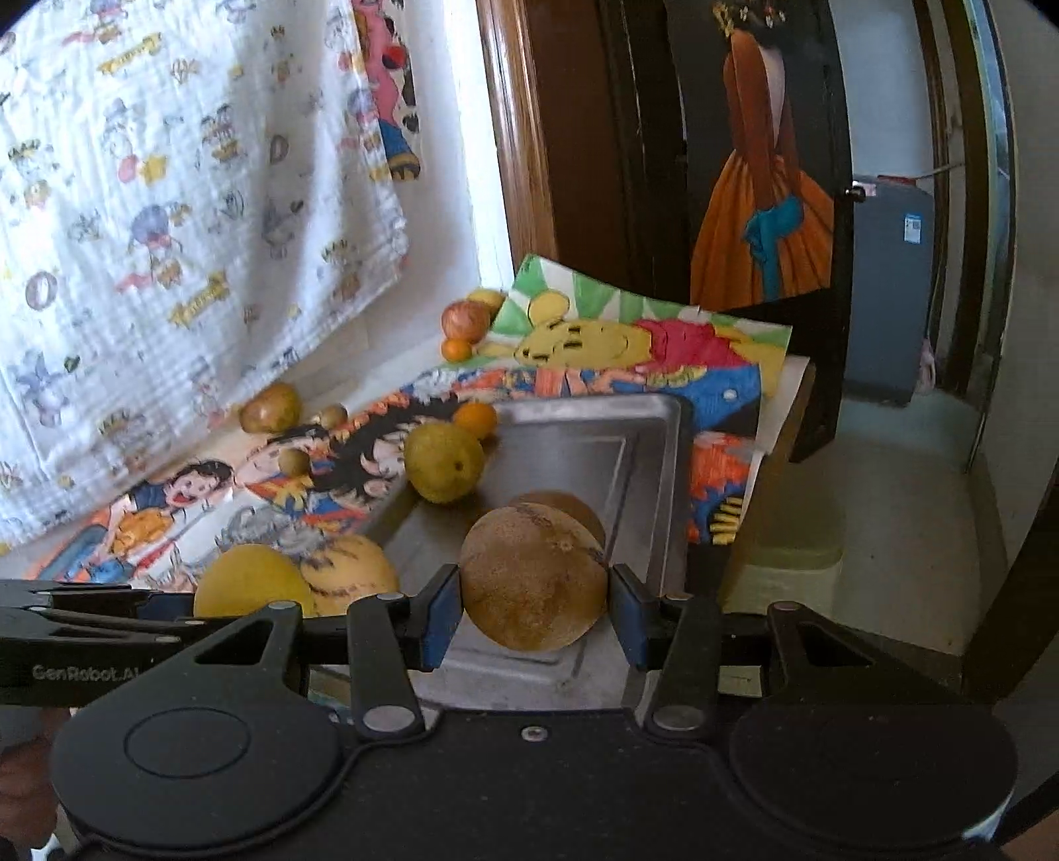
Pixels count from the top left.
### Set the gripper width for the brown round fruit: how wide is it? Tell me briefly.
Close to 39 millimetres.

